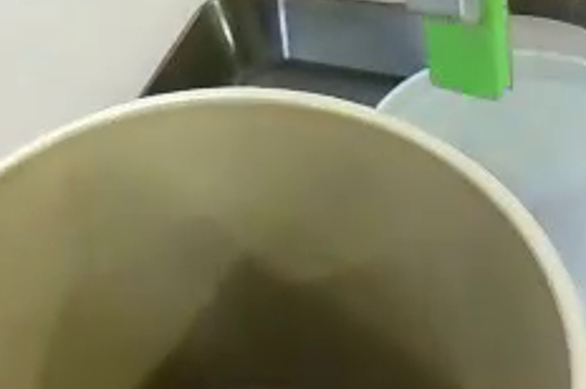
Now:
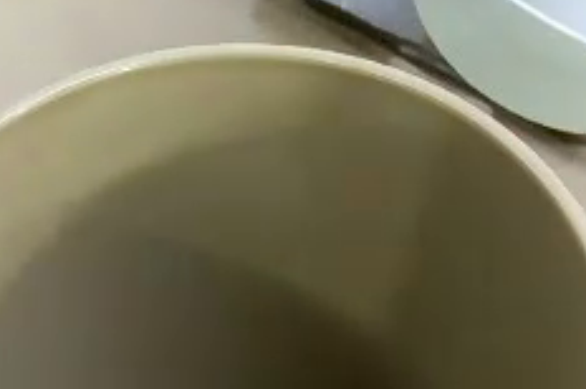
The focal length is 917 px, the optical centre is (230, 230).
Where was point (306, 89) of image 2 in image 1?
moved
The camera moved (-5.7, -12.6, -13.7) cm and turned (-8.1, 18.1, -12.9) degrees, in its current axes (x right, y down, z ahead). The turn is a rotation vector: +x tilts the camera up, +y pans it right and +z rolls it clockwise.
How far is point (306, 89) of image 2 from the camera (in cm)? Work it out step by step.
In image 1: it moved, so can't triangulate
Depth by eye ≈ 12.4 cm
